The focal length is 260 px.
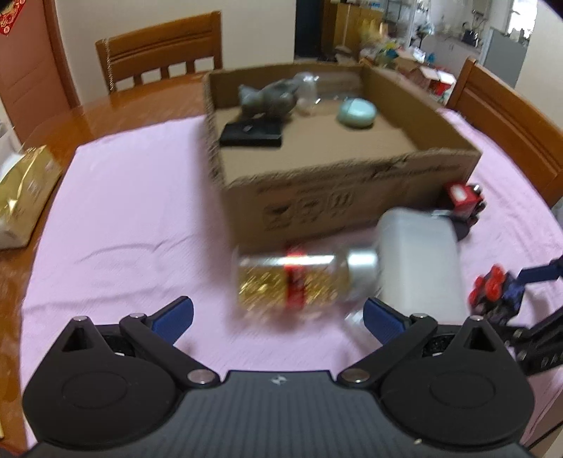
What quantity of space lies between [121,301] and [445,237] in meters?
0.25

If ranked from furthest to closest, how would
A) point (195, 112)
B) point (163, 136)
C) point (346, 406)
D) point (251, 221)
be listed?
point (195, 112)
point (163, 136)
point (251, 221)
point (346, 406)

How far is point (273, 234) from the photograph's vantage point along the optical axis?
0.20m

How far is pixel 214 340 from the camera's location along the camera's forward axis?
6.55 inches

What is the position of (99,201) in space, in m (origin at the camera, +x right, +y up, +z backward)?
(-0.200, 0.039, -0.241)

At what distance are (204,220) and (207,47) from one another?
2.223ft

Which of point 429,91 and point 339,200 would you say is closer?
point 339,200

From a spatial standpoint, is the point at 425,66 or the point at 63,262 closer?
the point at 63,262

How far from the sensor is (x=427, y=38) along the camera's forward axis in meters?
2.85

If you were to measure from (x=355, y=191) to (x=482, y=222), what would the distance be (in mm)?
192

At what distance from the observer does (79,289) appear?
179 mm

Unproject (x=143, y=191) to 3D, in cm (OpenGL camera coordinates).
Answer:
(-14.4, 4.9, -24.9)

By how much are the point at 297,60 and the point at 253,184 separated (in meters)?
3.47

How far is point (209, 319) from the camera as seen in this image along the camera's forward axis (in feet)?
0.57

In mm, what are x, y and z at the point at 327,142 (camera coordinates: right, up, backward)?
(55, 107, -280)

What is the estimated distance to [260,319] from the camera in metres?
0.18

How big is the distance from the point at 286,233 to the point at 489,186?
12.10 inches

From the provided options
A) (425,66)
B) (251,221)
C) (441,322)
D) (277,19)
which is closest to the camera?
(441,322)

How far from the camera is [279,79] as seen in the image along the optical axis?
1.051 feet

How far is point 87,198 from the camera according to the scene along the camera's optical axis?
0.24 m

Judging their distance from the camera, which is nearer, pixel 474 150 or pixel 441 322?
pixel 441 322

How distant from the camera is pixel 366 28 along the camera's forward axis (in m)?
2.58

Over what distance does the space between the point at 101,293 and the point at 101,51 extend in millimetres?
739
